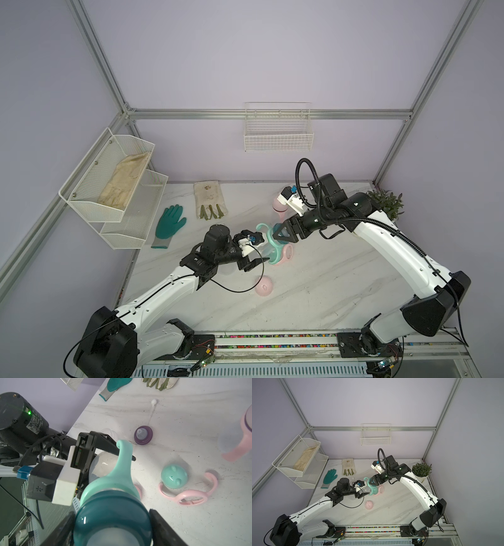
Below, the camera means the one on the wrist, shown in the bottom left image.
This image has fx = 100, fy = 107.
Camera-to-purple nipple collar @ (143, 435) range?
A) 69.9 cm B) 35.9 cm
B)

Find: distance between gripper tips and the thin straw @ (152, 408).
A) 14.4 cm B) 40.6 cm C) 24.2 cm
B)

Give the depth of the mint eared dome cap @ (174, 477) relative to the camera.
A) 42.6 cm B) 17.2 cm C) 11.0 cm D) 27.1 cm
D)

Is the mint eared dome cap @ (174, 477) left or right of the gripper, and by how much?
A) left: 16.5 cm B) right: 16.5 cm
B)

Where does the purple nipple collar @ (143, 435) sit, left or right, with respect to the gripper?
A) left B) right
B)

